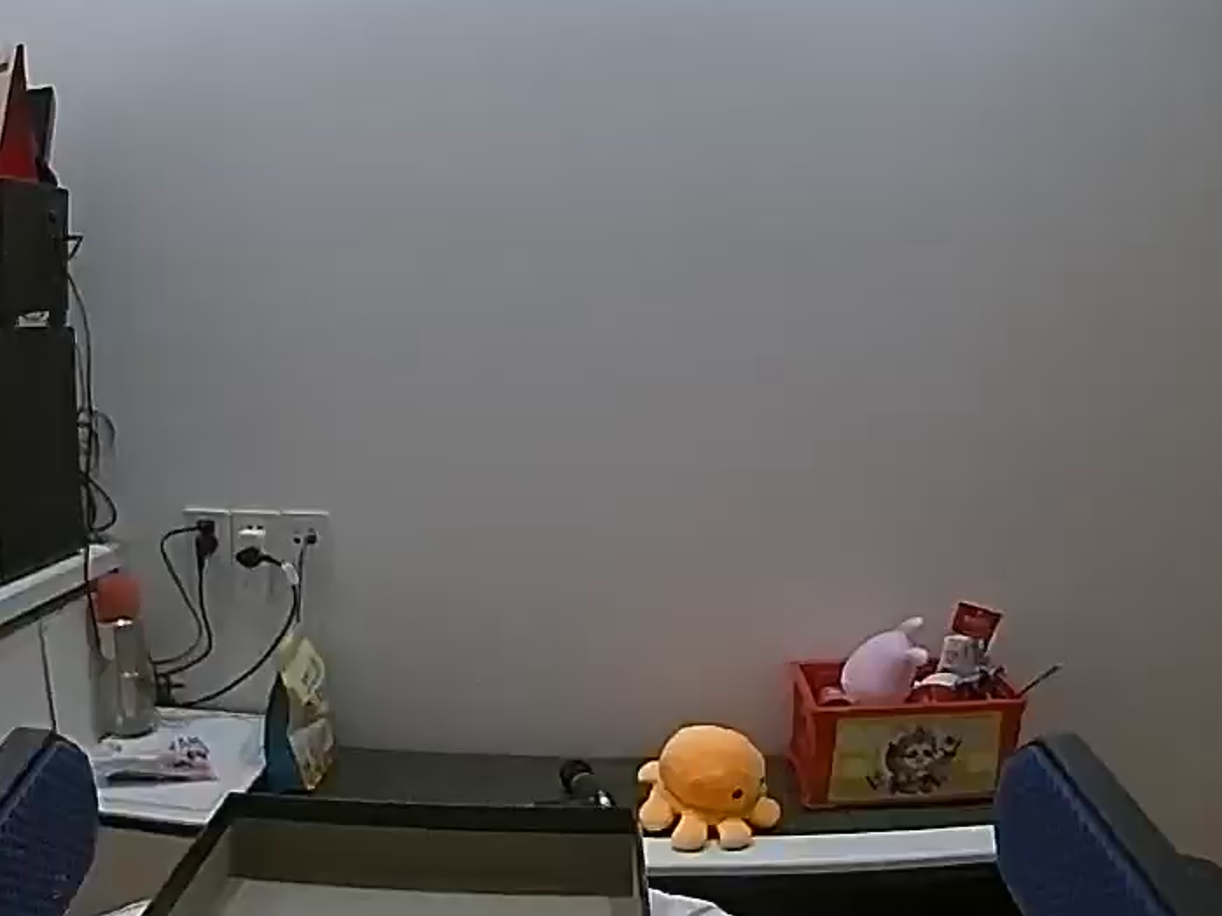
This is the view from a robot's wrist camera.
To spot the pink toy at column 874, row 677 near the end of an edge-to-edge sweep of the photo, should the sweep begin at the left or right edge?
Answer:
left
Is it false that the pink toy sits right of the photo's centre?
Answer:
no
